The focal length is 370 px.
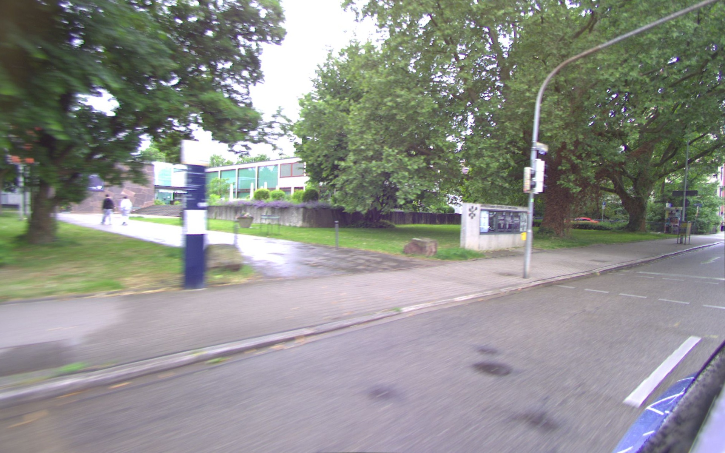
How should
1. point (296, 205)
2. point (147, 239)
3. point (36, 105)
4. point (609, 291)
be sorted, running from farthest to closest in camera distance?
point (296, 205)
point (147, 239)
point (609, 291)
point (36, 105)

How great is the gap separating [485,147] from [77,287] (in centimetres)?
1557

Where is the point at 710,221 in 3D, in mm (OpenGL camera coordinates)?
(41266, 98, -43869)

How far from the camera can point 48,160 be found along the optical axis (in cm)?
1041

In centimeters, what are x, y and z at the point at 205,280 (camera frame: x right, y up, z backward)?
(-281, -104, -693)

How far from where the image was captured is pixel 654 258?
1611cm

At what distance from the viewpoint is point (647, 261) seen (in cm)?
1549

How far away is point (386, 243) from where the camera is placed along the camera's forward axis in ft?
53.9

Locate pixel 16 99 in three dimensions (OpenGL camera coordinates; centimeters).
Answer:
(-637, 220, -701)

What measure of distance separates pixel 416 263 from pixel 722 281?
8.02 meters

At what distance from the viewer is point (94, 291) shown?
5.86 meters

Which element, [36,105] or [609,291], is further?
[609,291]

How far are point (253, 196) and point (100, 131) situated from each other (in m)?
23.2

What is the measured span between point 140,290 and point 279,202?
2337 centimetres

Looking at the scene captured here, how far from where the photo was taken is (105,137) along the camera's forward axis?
34.7ft

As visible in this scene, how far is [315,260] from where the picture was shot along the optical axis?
10.9 m

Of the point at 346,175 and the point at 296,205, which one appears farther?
the point at 296,205

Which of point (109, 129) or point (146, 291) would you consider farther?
point (109, 129)

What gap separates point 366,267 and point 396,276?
1.28 meters

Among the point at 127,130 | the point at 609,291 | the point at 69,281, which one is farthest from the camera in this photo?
the point at 127,130

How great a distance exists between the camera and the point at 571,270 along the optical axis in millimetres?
11302

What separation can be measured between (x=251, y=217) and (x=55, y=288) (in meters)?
26.5

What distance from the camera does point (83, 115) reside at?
9.98m
